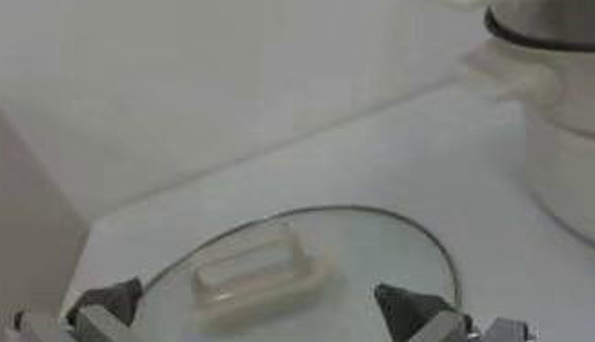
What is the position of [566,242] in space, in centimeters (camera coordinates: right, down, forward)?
(18.0, 4.8, 42.5)

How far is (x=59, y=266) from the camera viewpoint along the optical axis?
2.494 ft

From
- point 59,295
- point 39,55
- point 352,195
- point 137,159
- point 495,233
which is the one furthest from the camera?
point 59,295

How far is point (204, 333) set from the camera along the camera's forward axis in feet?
1.476

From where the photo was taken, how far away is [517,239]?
1.458ft

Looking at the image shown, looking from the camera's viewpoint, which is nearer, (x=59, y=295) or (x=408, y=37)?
(x=408, y=37)

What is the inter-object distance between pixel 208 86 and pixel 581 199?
42.5cm

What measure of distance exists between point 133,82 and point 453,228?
1.298 feet

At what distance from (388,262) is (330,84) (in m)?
0.300

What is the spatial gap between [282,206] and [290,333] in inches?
7.42

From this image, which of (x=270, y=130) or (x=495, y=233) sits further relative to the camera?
(x=270, y=130)

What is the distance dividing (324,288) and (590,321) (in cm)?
17.5

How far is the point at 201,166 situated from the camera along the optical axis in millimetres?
730

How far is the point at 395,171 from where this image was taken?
0.583m

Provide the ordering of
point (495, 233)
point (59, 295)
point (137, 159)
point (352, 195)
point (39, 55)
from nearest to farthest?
point (495, 233)
point (352, 195)
point (39, 55)
point (137, 159)
point (59, 295)

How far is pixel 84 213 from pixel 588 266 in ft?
1.849

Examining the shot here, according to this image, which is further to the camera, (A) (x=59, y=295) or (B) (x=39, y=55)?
(A) (x=59, y=295)

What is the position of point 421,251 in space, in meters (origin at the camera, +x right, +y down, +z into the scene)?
(0.091, 0.060, 0.462)

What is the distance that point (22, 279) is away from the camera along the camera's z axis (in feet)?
2.497

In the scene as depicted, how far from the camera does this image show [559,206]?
16.67 inches

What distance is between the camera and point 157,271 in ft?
1.857

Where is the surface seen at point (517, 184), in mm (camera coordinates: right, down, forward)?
(176, 10, 502)

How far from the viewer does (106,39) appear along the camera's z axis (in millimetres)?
653
